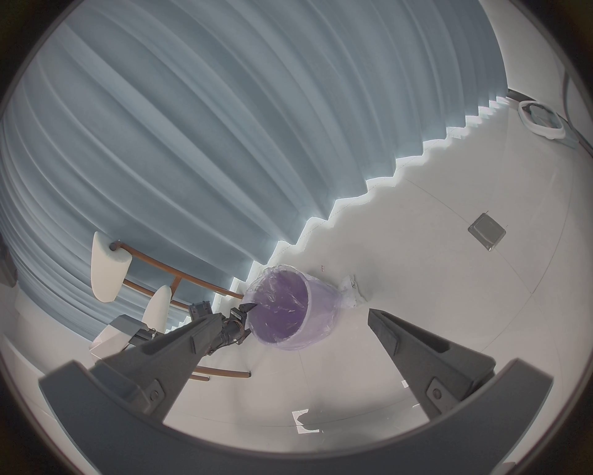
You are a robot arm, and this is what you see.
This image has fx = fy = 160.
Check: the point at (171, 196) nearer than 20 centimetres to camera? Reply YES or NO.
NO
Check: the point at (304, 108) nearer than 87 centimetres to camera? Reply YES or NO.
YES
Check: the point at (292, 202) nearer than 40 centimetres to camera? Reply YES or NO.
NO
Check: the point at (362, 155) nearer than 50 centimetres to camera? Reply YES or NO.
NO
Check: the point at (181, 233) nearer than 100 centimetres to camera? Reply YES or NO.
YES
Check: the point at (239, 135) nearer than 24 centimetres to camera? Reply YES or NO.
NO
